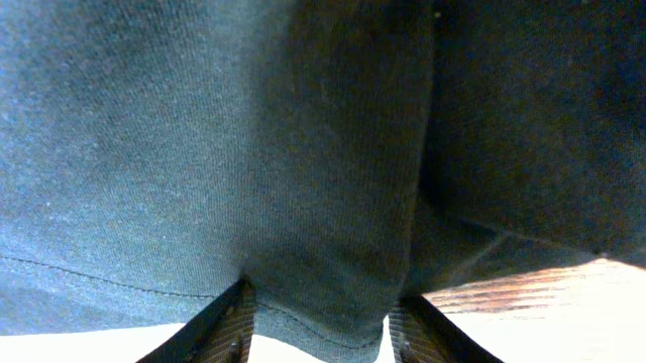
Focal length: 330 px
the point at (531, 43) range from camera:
7 cm
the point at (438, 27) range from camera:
7 cm
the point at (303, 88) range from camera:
7 cm
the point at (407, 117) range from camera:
7 cm
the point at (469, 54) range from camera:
7 cm
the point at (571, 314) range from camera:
9 cm
